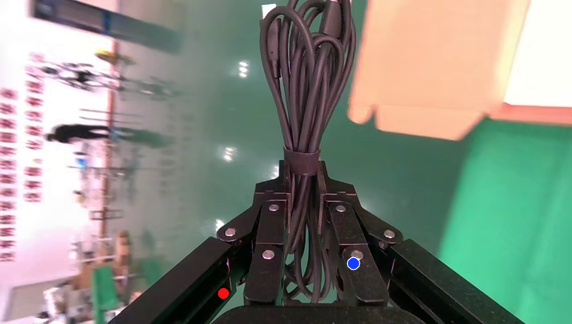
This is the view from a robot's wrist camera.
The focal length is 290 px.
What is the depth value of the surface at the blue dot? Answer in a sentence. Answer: From the viewpoint of this photo, the surface at the blue dot is 9.0 centimetres away.
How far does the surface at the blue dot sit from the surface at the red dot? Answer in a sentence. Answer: From the surface at the red dot to the surface at the blue dot it is 4.5 centimetres.
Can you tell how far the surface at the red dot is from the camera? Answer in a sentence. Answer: The estimated depth of the surface at the red dot from the camera is 9.9 centimetres.
